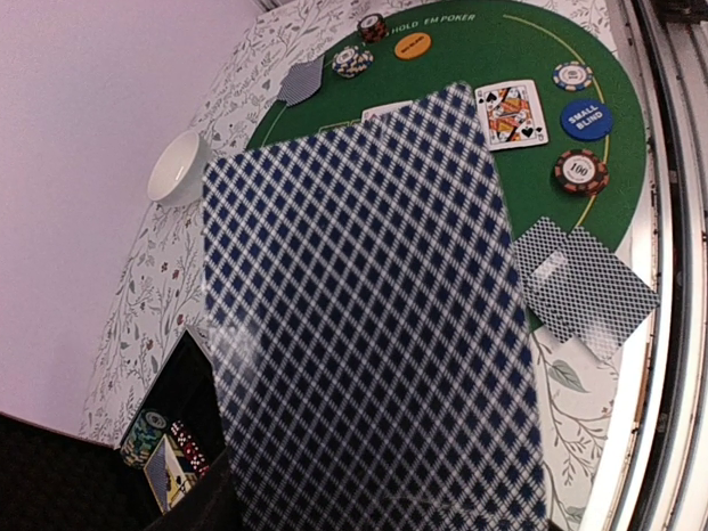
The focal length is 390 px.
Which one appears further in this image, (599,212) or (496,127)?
(496,127)

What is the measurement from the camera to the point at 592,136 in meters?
0.27

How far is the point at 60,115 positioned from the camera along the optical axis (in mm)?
465

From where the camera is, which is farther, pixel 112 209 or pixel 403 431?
pixel 112 209

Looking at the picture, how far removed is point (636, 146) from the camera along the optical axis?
0.825 ft

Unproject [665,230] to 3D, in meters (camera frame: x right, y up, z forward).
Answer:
(0.246, 0.026, 0.238)

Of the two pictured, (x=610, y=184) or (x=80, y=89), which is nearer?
(x=610, y=184)

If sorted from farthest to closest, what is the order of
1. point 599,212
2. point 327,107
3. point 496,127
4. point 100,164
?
1. point 100,164
2. point 327,107
3. point 496,127
4. point 599,212

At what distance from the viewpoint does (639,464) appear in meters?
0.19

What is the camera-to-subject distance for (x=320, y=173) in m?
0.07

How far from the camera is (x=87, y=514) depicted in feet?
0.90

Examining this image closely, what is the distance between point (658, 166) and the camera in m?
0.25

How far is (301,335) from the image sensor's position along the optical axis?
67mm

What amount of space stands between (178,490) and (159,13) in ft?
2.53

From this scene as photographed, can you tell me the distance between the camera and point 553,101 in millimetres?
306

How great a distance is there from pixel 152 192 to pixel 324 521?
1.803 ft

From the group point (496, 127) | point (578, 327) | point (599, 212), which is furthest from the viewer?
point (496, 127)

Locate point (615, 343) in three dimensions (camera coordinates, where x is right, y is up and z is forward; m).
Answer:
(0.176, -0.053, 0.219)

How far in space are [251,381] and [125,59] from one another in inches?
28.21

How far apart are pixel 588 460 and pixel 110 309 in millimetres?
694

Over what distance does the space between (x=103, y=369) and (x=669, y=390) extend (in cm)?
72.2

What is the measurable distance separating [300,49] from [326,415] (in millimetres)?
637

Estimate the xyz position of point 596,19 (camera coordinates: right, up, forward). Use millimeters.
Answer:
(267, 269, 310)
